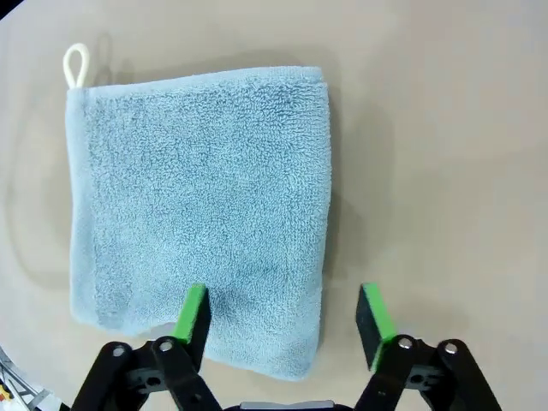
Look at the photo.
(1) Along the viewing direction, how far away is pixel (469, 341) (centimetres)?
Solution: around 15.9 centimetres
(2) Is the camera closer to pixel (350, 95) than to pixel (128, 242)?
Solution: yes
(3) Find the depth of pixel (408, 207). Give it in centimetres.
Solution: around 14.8 centimetres
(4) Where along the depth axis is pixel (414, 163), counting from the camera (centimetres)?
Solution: around 14.1 centimetres
